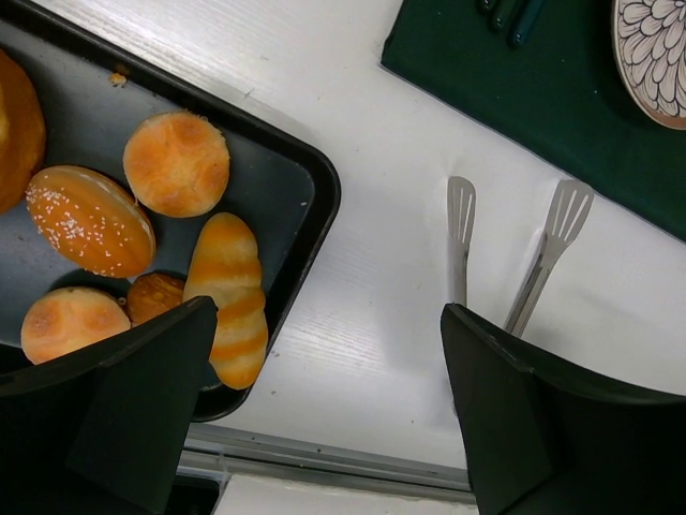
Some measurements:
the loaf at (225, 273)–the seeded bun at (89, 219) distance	88 millimetres.
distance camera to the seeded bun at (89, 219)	251 millimetres.
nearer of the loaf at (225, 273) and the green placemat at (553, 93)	The loaf.
